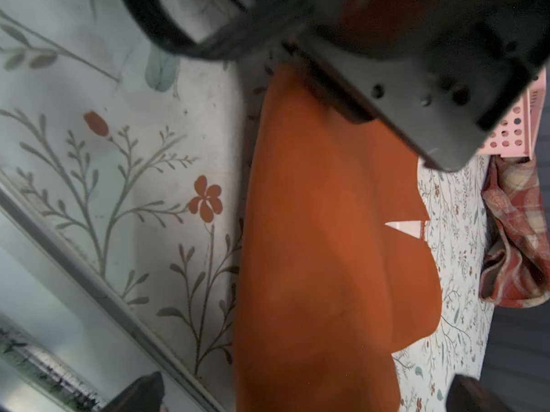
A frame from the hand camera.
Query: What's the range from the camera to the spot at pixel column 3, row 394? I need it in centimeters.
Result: about 10.8 cm
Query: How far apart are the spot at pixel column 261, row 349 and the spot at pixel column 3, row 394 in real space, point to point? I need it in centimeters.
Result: about 8.2 cm
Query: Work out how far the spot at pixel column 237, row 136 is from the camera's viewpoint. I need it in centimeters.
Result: about 15.9 cm
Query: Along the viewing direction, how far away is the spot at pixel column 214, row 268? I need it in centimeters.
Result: about 14.9 cm
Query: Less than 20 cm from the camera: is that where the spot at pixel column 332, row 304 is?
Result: yes
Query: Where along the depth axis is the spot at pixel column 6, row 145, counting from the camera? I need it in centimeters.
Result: about 10.4 cm
